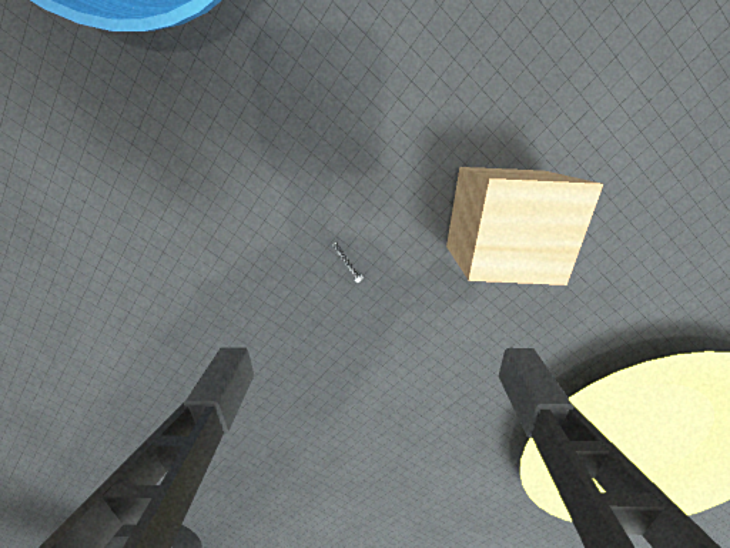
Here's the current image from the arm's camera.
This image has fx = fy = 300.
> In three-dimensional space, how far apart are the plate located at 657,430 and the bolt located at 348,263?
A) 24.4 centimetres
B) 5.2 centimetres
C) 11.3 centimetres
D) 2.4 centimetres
A)
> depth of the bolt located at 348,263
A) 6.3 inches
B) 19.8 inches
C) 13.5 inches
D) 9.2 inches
A)
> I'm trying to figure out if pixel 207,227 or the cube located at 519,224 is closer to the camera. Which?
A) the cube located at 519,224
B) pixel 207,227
A)
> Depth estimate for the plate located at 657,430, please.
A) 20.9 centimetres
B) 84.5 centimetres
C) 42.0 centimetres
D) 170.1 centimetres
A)
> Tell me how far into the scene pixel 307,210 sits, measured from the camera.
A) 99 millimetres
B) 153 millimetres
B)
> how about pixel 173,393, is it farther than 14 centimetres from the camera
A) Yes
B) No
A)
